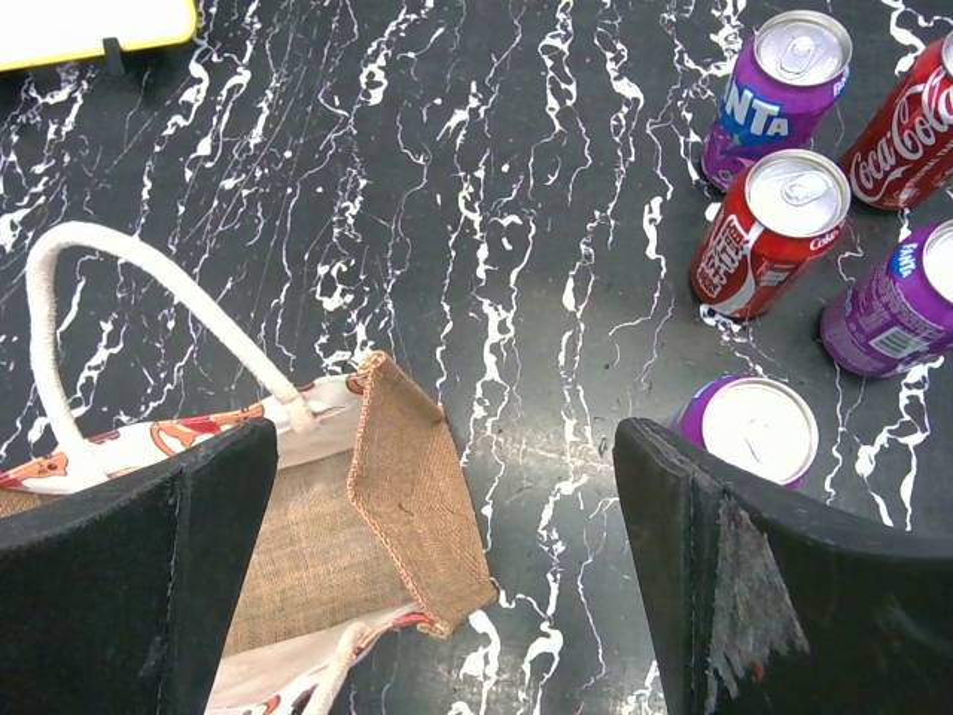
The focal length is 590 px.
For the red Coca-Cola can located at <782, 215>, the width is six centimetres.
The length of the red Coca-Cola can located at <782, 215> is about eleven centimetres.
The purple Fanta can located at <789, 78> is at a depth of thirty-four centimetres.
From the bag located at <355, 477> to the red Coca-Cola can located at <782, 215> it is twenty-six centimetres.
